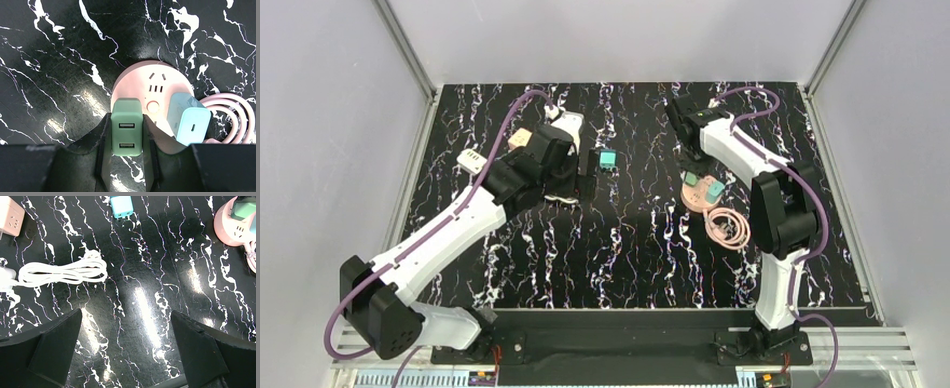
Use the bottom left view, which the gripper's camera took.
**Question:** left shift needed to align gripper with the pale pink adapter at <10, 220>? True or false?
**Answer:** True

**Question:** In the direction the gripper is pointing, how far off is the small teal charger at <121, 207>? Roughly is fine.
**Answer:** 25 centimeters

**Question:** Operator question: is the small teal charger at <121, 207> to the gripper's left in this view? True or false?
**Answer:** True

